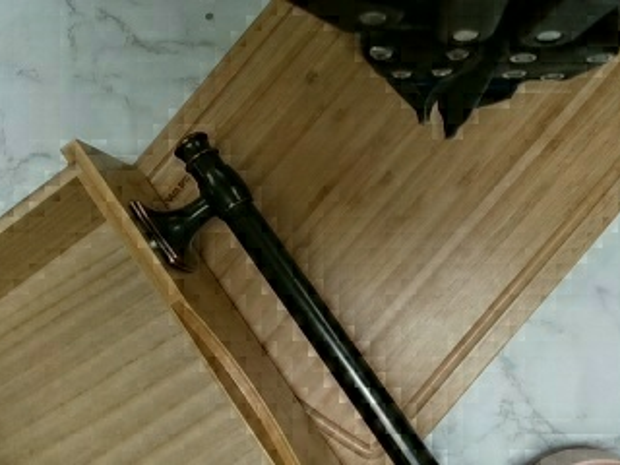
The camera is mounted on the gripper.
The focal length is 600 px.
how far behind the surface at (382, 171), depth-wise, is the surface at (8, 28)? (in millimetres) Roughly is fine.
73

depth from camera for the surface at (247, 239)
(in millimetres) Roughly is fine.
380

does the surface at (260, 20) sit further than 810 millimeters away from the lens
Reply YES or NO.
NO

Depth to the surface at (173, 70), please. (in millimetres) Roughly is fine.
489

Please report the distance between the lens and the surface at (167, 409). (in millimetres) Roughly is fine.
429

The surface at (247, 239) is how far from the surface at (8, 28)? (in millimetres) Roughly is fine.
308

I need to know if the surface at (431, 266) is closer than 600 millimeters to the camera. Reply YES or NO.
YES

